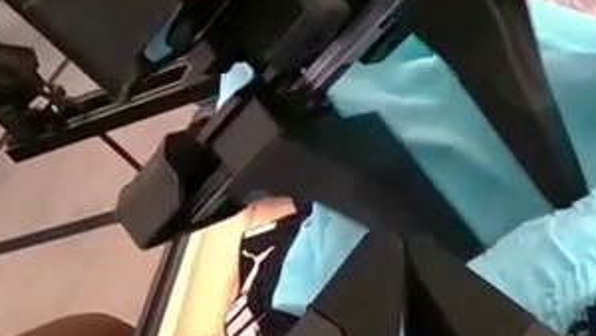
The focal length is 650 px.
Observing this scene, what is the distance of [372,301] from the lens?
7.8cm

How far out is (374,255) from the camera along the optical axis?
9.4 centimetres

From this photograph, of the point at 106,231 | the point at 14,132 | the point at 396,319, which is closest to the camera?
the point at 396,319

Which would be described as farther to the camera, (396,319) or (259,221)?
(259,221)

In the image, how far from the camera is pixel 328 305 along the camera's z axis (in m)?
0.077

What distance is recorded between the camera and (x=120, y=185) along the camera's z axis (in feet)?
7.332

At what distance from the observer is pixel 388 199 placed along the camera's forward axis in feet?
0.578

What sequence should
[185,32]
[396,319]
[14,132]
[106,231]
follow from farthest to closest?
[106,231]
[14,132]
[185,32]
[396,319]

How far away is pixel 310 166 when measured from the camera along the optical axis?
0.174m

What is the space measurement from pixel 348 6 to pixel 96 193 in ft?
7.238

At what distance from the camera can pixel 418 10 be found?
15.1cm

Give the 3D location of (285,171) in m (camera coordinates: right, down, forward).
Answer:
(-0.003, 0.001, 0.176)

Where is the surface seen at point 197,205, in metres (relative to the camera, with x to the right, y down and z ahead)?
(-0.030, 0.011, 0.198)

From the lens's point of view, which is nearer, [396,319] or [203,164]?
[396,319]

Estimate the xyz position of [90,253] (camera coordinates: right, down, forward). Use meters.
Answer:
(-0.620, 0.255, 1.982)

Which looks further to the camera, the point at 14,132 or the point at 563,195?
the point at 14,132

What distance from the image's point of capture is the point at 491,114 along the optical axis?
0.156m

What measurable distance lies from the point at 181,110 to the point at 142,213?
51.1 cm

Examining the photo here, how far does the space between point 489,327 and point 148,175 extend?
0.145 meters

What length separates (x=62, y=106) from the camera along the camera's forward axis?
747 mm

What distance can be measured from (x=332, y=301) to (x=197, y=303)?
362mm

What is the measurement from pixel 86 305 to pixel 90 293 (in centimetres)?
4.1

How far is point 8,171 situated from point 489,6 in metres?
2.869
